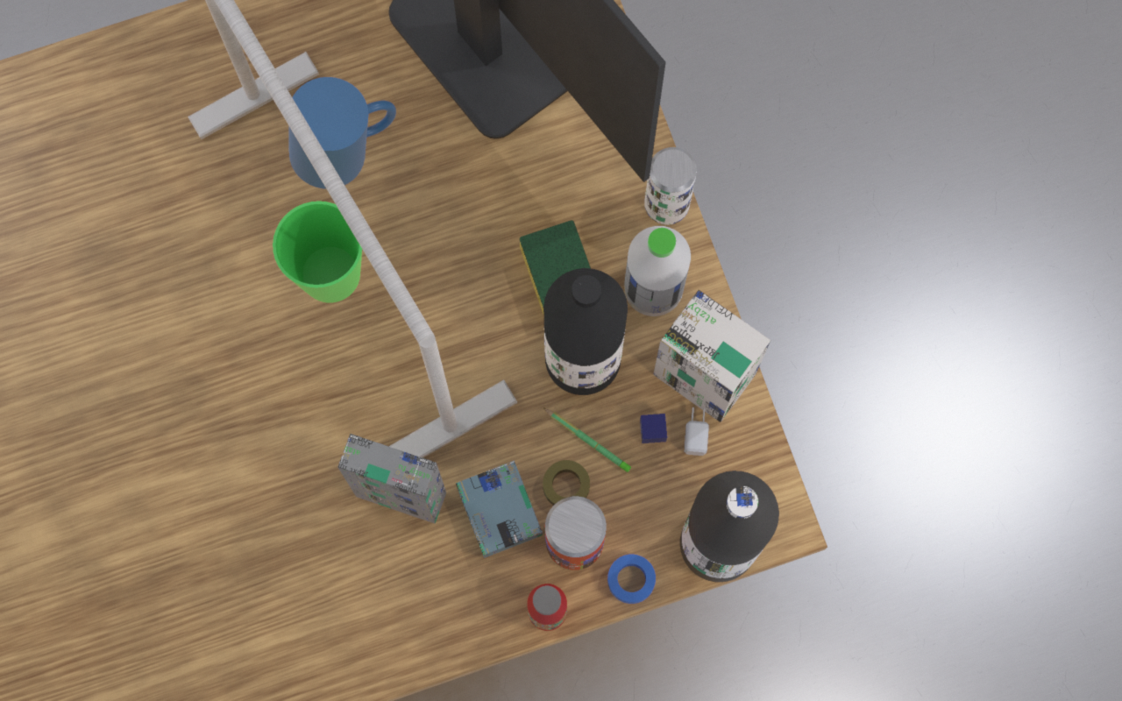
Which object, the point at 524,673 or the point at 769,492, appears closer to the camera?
the point at 769,492

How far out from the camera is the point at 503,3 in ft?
7.405

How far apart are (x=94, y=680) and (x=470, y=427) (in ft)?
1.657

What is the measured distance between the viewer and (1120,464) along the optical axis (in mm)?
3103

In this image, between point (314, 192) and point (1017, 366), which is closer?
point (314, 192)

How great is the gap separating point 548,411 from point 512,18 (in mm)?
446

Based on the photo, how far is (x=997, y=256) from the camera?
10.426ft

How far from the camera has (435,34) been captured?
2.423 metres

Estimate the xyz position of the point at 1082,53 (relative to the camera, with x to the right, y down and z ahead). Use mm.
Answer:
(838, -476, 3254)

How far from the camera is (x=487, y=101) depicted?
2405 millimetres

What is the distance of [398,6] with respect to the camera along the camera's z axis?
2432mm

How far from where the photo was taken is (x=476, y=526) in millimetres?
2273

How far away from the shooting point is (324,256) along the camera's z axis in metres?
2.117

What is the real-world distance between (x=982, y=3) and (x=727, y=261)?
1.979 feet

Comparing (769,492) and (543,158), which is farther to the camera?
(543,158)

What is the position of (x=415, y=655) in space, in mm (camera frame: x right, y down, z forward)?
(-163, 341, 2267)

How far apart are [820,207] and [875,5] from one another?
1.160ft
